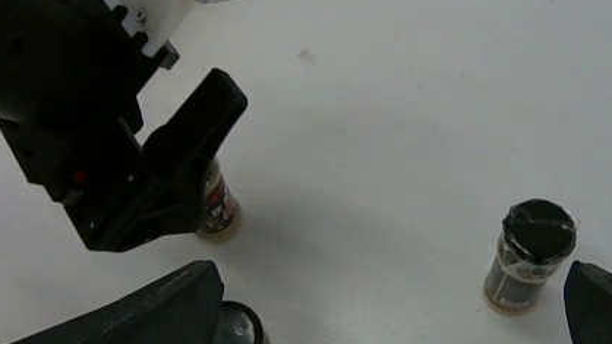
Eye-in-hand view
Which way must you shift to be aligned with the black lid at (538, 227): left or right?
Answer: right
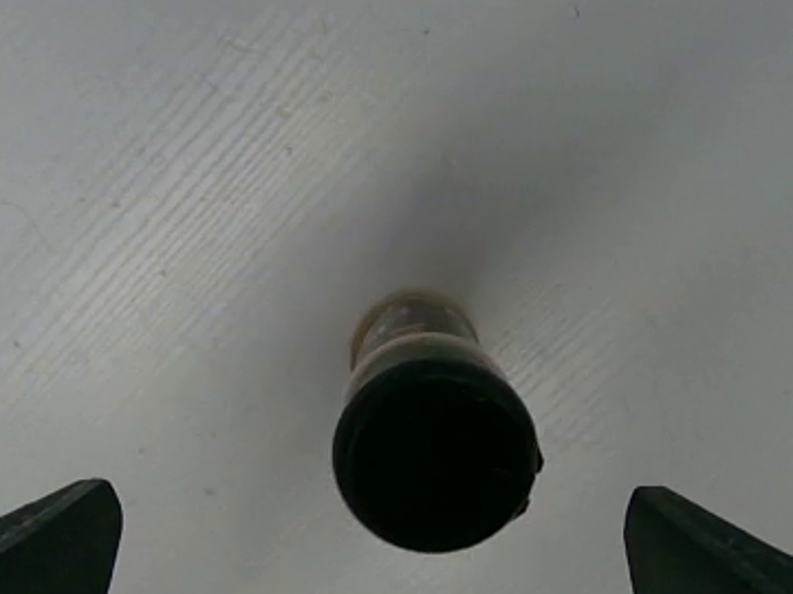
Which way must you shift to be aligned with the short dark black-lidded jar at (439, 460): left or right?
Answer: right
